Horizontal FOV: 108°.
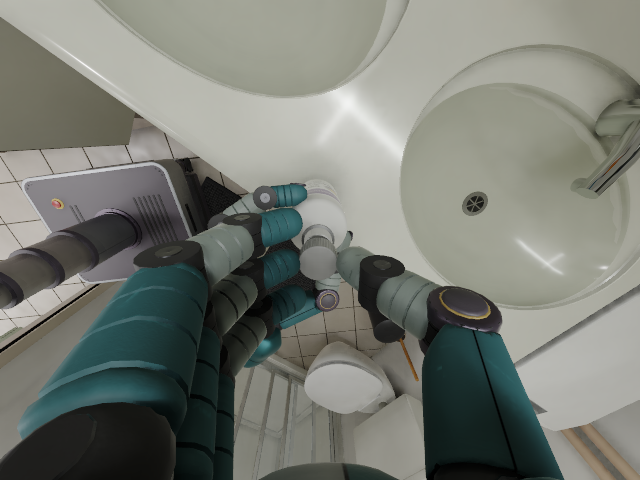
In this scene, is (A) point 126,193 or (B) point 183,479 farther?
(A) point 126,193

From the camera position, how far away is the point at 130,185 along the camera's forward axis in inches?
38.73

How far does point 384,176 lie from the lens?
388 millimetres

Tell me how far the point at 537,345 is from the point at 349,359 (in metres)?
0.907

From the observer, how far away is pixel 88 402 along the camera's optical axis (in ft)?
0.160

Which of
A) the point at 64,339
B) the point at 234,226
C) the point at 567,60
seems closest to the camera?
the point at 234,226

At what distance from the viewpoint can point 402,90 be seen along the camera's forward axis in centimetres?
33.8

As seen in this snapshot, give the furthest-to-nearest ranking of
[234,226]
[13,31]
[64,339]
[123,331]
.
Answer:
1. [64,339]
2. [13,31]
3. [234,226]
4. [123,331]

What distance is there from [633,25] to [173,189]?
1.252 m

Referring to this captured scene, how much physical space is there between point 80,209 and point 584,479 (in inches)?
84.18

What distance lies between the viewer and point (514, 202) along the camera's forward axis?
0.535 m

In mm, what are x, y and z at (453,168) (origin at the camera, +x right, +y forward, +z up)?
(287, 500, 154)

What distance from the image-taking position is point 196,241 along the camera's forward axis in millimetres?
121

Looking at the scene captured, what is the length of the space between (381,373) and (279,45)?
157.5cm

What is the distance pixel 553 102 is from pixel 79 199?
1.544 metres

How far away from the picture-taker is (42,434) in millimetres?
43

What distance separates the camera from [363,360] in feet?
4.471

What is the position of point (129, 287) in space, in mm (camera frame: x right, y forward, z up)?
(-69, 85, -17)

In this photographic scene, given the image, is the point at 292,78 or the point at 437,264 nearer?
the point at 292,78

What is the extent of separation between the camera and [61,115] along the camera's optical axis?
57.9 cm

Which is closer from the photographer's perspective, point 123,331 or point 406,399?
point 123,331

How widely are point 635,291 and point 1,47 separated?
1.359 meters

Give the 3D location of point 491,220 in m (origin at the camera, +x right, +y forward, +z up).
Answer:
(0.412, 0.558, 0.047)
